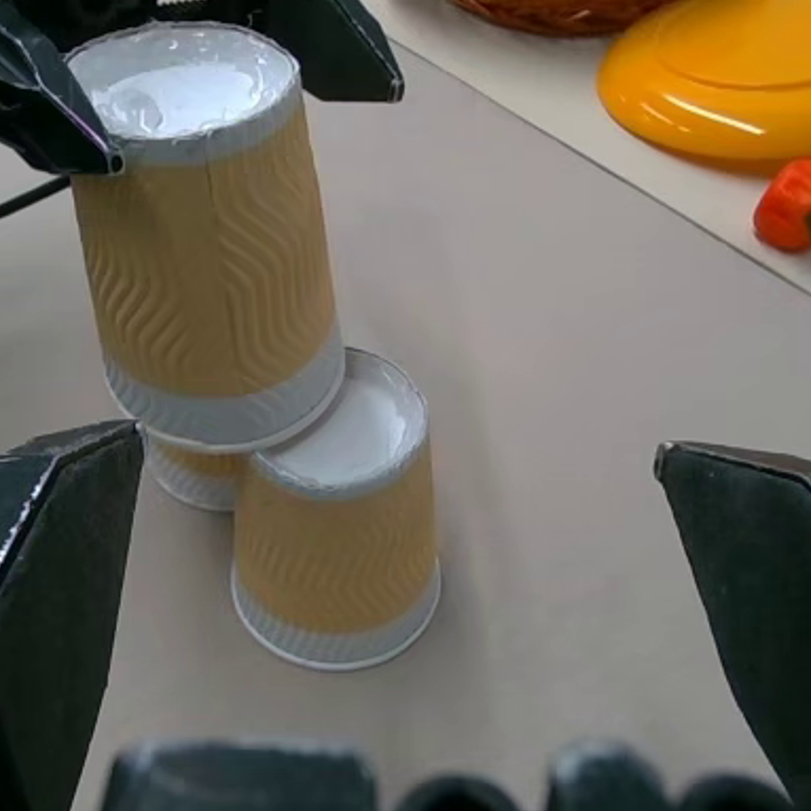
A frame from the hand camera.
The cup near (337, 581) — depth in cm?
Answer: That's 23.7 centimetres.
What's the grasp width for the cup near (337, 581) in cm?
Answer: Best guess: 5.7 centimetres.
